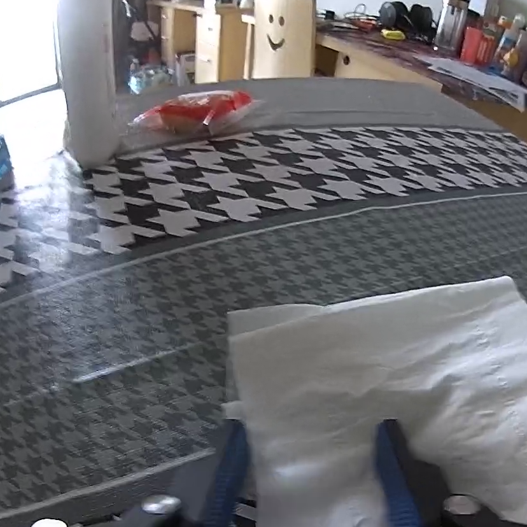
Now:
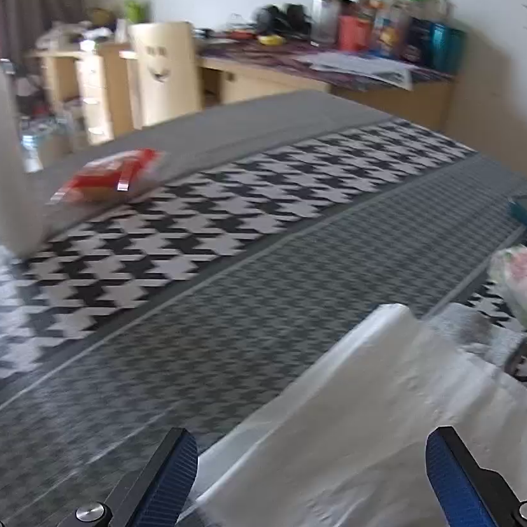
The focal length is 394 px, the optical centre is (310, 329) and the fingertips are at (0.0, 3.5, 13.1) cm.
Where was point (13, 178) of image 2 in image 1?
[95, 87]
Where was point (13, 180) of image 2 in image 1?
[96, 89]
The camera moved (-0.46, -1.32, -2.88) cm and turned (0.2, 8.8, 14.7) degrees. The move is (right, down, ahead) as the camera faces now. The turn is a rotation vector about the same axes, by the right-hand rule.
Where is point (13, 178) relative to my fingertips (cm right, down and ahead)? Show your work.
Same point in image 1: (95, 87)
Lens distortion: too large to triangulate
Depth: about 19.2 cm
Right of the camera: about -19.9 cm
Down from the camera: about -10.1 cm
From the fingertips = (right, down, depth) - fingertips = (-19.9, -10.1, 19.2) - (0.0, 3.5, 13.1) = (-19.9, -13.6, 6.1) cm
Between the fingers? no
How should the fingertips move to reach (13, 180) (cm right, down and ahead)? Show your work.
Same point in image 1: (96, 89)
Lens distortion: too large to triangulate
Depth: about 19.3 cm
Right of the camera: about -19.9 cm
Down from the camera: about -10.0 cm
From the fingertips = (right, down, depth) - fingertips = (-19.9, -10.0, 19.3) - (0.0, 3.5, 13.1) = (-19.9, -13.5, 6.2) cm
Between the fingers? no
